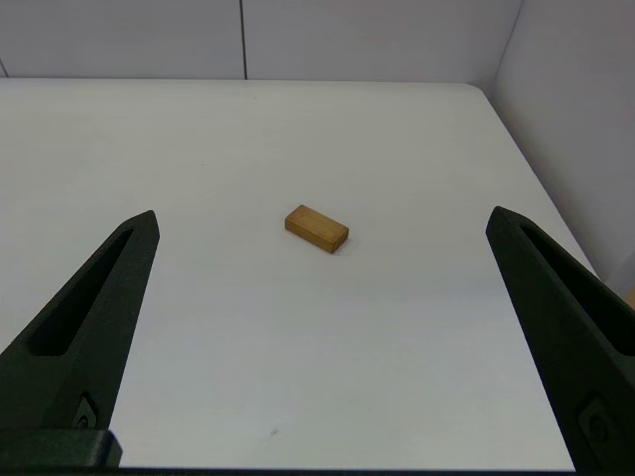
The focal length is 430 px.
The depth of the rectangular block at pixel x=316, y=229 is 42.5 cm.
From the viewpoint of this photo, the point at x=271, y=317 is 36.6 cm away.
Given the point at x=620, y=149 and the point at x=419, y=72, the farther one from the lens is the point at x=419, y=72.
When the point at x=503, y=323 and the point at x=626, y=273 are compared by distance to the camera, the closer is the point at x=503, y=323.
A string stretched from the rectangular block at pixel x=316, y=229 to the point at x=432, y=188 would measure 17.3 cm.
